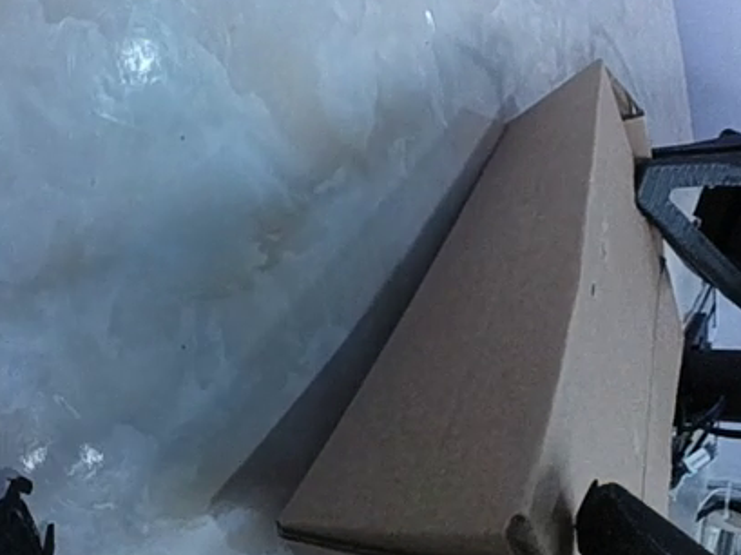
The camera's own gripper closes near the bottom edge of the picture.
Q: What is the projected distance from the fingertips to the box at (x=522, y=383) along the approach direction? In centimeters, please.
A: Moving straight along its axis, the tool tip reaches the level of the box after 2.5 centimetres.
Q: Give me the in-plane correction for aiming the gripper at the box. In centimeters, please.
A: The lateral and vertical move bringing the gripper in line with the box is 4.1 centimetres to the right and 0.9 centimetres up.
